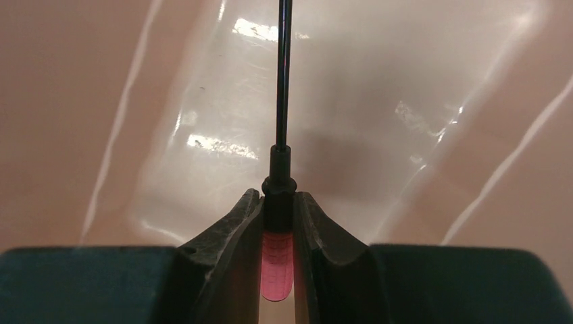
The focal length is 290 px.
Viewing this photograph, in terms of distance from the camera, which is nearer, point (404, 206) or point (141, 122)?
point (141, 122)

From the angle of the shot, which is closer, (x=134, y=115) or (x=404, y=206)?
(x=134, y=115)

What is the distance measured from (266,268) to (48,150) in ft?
0.513

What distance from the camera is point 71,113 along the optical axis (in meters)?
0.173

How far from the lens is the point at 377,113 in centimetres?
17.4

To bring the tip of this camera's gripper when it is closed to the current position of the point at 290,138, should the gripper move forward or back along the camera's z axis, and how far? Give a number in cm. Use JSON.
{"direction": "forward", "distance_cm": 3.2}

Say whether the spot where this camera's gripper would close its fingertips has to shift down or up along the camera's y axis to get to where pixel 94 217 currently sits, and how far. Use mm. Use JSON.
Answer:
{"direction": "down", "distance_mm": 20}

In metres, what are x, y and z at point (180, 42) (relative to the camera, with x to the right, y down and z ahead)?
(-0.057, -0.065, 0.159)

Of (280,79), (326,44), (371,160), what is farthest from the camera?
(371,160)

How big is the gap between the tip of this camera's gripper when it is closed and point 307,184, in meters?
0.045

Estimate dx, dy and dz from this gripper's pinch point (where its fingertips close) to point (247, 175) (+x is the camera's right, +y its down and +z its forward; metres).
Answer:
(-0.021, -0.009, 0.041)

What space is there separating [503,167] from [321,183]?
0.115 meters

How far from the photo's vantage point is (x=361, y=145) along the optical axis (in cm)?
18.0

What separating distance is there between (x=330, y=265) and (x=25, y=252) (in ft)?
0.159

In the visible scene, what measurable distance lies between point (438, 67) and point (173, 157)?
0.167 meters

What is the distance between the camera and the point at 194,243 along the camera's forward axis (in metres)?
0.082

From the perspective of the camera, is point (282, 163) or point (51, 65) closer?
point (282, 163)

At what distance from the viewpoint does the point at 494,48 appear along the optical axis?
6.26 inches

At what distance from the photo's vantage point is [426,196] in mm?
189

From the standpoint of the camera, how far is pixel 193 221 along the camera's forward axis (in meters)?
0.204

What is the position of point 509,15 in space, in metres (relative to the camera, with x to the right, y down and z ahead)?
(0.120, -0.077, 0.153)

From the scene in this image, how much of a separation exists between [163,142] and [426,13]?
0.169 m

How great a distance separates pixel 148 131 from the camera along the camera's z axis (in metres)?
0.179

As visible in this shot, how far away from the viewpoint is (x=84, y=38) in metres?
0.158

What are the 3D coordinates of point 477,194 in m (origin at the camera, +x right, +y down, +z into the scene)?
(0.126, 0.022, 0.189)

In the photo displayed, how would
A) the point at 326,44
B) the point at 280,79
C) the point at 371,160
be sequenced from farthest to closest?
the point at 371,160
the point at 326,44
the point at 280,79

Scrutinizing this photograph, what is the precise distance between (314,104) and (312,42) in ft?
0.112
